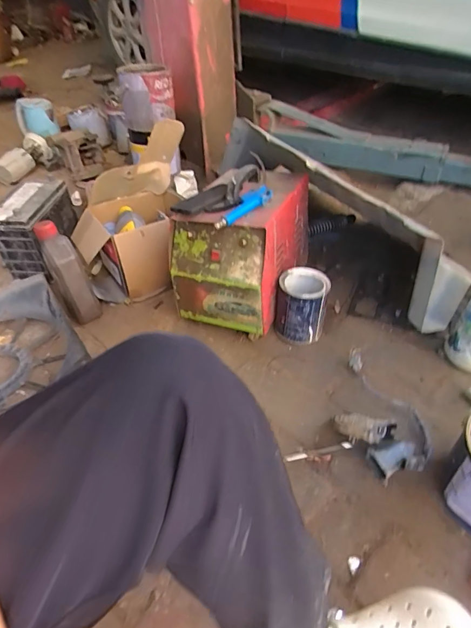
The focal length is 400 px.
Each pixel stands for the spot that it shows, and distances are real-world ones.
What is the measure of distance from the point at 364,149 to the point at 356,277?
519mm

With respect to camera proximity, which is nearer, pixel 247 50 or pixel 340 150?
pixel 340 150

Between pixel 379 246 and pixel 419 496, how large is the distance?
0.688m

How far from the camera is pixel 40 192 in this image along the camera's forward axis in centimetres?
111.2

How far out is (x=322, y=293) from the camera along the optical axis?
2.688ft

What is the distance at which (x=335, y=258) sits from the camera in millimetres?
1124

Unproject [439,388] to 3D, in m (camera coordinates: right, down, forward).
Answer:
(0.393, 0.143, 0.775)

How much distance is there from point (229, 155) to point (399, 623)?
1180 mm

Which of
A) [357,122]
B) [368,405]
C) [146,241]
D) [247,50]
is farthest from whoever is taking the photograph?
[247,50]

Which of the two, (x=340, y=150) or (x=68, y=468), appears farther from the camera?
(x=340, y=150)

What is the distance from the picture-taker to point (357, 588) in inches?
22.31

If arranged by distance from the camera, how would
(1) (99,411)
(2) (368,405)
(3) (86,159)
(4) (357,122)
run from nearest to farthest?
(1) (99,411) < (2) (368,405) < (3) (86,159) < (4) (357,122)

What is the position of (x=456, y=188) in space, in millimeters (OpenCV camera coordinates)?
(698, -396, 1277)

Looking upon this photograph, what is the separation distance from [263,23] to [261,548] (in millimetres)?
2106

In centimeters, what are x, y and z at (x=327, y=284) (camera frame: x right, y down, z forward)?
(19.8, -6.3, 86.5)

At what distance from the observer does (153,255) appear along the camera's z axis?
1001 millimetres

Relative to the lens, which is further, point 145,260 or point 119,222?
point 119,222

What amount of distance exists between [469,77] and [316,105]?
845mm

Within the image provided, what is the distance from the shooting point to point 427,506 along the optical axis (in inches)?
25.01

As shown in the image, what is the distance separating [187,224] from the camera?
842 millimetres

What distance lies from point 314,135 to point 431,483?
121.1 cm

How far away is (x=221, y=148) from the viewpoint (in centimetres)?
156.9

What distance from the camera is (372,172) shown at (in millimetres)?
1367
